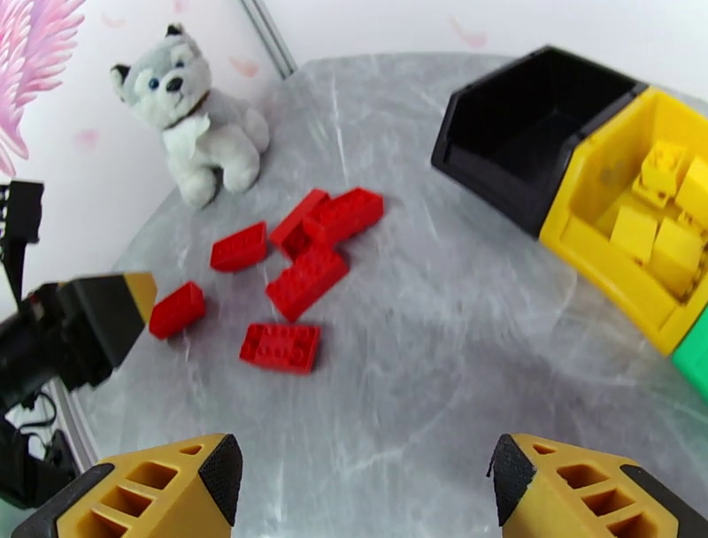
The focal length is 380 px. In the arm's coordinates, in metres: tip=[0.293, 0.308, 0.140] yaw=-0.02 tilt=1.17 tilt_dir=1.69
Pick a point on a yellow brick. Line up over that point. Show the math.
Yellow brick: pixel (633, 236)
Spot straight below the gripper: (441, 486)
Error right in the image ≈ 0.153 m
Error up in the image ≈ 0.118 m
Image right, in the arm's axes = (cos(yaw), sin(yaw)) = (cos(-0.02), sin(-0.02)) = (1.000, -0.020)
Image up, in the arm's axes = (-sin(yaw), cos(yaw)) = (0.020, 1.000)
Move = error right * image right + error up * image up = 0.153 * (1.000, -0.020) + 0.118 * (0.020, 1.000) = (0.155, 0.115) m
Target = tip + move = (0.293, 0.308) + (0.155, 0.115) = (0.448, 0.423) m
Distance to move = sqrt(0.155^2 + 0.115^2) = 0.193 m
Lined up to begin with (within 0.02 m)? 0.193 >= 0.02, so no
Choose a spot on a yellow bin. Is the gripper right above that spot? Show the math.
Yellow bin: pixel (603, 171)
Spot straight below the gripper: (441, 486)
Error right in the image ≈ 0.147 m
Error up in the image ≈ 0.162 m
Image right, in the arm's axes = (cos(yaw), sin(yaw)) = (cos(-0.02), sin(-0.02)) = (1.000, -0.020)
Image up, in the arm's axes = (-sin(yaw), cos(yaw)) = (0.020, 1.000)
Move = error right * image right + error up * image up = 0.147 * (1.000, -0.020) + 0.162 * (0.020, 1.000) = (0.150, 0.159) m
Target = tip + move = (0.293, 0.308) + (0.150, 0.159) = (0.443, 0.467) m
Distance to move = sqrt(0.150^2 + 0.159^2) = 0.219 m
Lined up (within 0.02 m)? 0.219 >= 0.02, so no
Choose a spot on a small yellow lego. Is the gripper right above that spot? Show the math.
Small yellow lego: pixel (674, 264)
Spot straight below the gripper: (441, 486)
Error right in the image ≈ 0.178 m
Error up in the image ≈ 0.092 m
Image right, in the arm's axes = (cos(yaw), sin(yaw)) = (cos(-0.02), sin(-0.02)) = (1.000, -0.020)
Image up, in the arm's axes = (-sin(yaw), cos(yaw)) = (0.020, 1.000)
Move = error right * image right + error up * image up = 0.178 * (1.000, -0.020) + 0.092 * (0.020, 1.000) = (0.180, 0.088) m
Target = tip + move = (0.293, 0.308) + (0.180, 0.088) = (0.473, 0.396) m
Distance to move = sqrt(0.180^2 + 0.088^2) = 0.200 m
Lined up (within 0.02 m)? 0.200 >= 0.02, so no
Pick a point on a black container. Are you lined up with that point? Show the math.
Black container: pixel (512, 129)
Spot straight below the gripper: (441, 486)
Error right in the image ≈ 0.113 m
Error up in the image ≈ 0.283 m
Image right, in the arm's axes = (cos(yaw), sin(yaw)) = (cos(-0.02), sin(-0.02)) = (1.000, -0.020)
Image up, in the arm's axes = (-sin(yaw), cos(yaw)) = (0.020, 1.000)
Move = error right * image right + error up * image up = 0.113 * (1.000, -0.020) + 0.283 * (0.020, 1.000) = (0.119, 0.281) m
Target = tip + move = (0.293, 0.308) + (0.119, 0.281) = (0.412, 0.589) m
Distance to move = sqrt(0.119^2 + 0.281^2) = 0.305 m
Lined up (within 0.02 m)? 0.305 >= 0.02, so no
